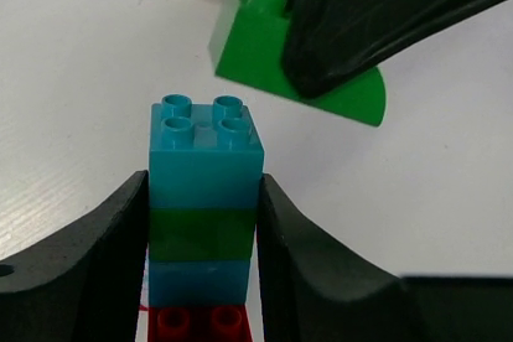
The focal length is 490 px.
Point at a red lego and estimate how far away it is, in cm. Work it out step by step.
Position in the image: (184, 335)
Endpoints: (148, 337), (250, 333)
Size in the image = sqrt((250 - 148)^2 + (337 - 333)^2) = 102 px
Actual size ≈ 3.1 cm
Depth = focal length * actual size / size in the image = 490 * 3.1 / 102 = 14.9 cm
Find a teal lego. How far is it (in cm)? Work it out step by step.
Position in the image: (206, 149)
Endpoints: (150, 151), (263, 151)
Size in the image = 263 - 150 = 113 px
Actual size ≈ 3.0 cm
Depth = focal length * actual size / size in the image = 490 * 3.0 / 113 = 13.0 cm
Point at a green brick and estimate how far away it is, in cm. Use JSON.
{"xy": [184, 236], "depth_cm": 14.1}
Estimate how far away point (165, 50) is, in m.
0.401
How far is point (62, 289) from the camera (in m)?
0.068
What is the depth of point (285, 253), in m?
0.089
